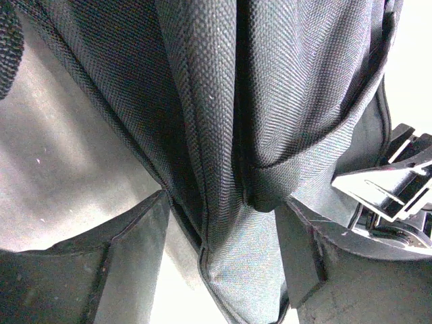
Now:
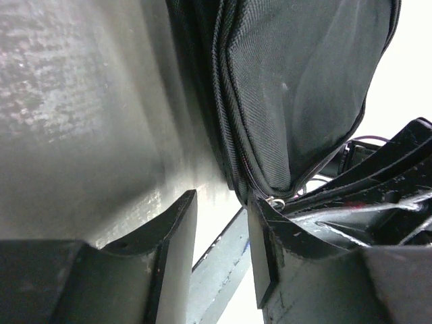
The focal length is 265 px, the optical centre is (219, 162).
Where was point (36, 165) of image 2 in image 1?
out of view
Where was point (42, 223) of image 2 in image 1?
out of view
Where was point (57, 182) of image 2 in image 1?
out of view
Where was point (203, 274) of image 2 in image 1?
out of view
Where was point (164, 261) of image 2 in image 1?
on the gripper
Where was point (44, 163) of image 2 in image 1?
out of view
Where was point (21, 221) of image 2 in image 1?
out of view
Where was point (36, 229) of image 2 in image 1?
out of view
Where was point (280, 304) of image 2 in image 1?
on the gripper
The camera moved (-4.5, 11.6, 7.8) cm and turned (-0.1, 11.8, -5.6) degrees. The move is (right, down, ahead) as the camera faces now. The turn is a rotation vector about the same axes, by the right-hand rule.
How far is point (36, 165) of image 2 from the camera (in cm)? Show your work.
Match in image 1: out of view, so can't triangulate
Depth ≈ 8.5 cm
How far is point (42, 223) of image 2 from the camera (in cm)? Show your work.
Match in image 1: out of view, so can't triangulate
Depth ≈ 9.2 cm
